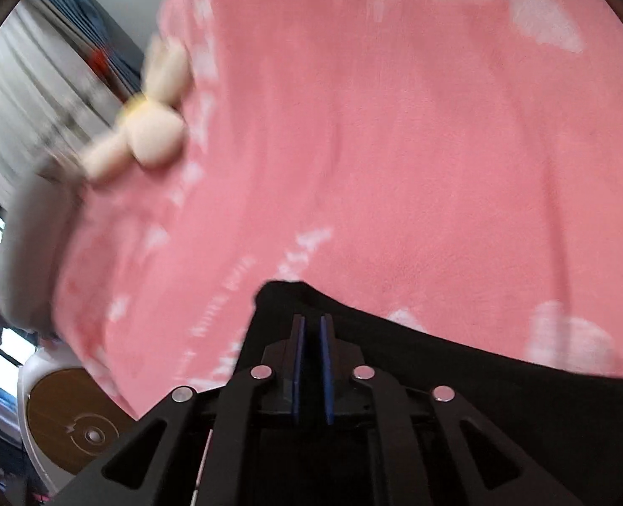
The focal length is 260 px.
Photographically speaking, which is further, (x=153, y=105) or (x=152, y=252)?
(x=153, y=105)

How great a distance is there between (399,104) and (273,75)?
0.699 ft

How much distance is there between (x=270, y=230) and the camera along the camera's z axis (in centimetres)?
27.3

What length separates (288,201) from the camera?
0.290 m

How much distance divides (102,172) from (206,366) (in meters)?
0.588

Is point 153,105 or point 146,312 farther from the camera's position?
point 153,105

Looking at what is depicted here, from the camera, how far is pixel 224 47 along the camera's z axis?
1.225 ft

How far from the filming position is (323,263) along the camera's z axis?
21.5 centimetres

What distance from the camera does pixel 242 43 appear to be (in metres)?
0.349

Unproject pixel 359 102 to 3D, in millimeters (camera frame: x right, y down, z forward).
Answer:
(60, -189, 281)

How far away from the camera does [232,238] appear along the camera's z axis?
0.304 metres

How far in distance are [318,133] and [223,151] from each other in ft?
0.665

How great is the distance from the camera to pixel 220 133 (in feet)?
1.407

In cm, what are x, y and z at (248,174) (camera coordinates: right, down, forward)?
(-9.2, -11.4, 35.8)

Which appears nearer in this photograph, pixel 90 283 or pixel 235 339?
pixel 235 339

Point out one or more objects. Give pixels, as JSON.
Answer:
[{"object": "pants", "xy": [481, 394]}, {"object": "round wooden disc", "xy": [74, 419]}]

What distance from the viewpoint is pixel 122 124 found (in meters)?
0.516

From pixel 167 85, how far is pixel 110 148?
0.216 meters
